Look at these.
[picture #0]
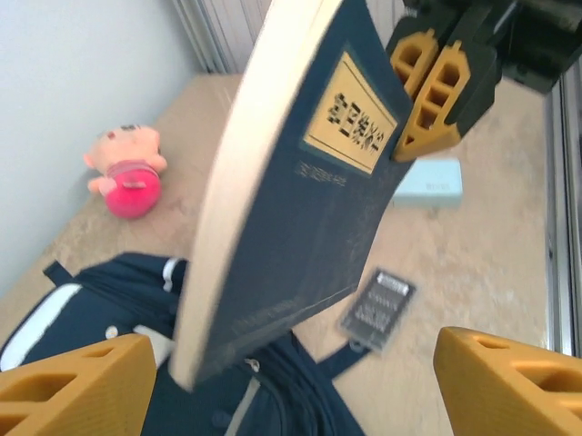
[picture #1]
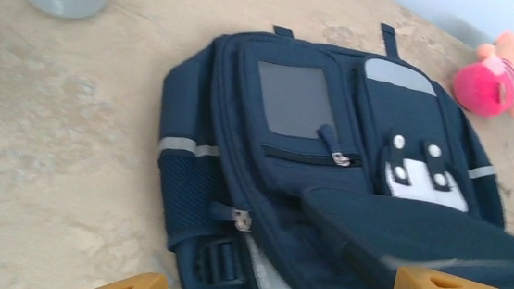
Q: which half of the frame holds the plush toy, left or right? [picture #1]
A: right
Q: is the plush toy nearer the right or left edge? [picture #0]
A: left
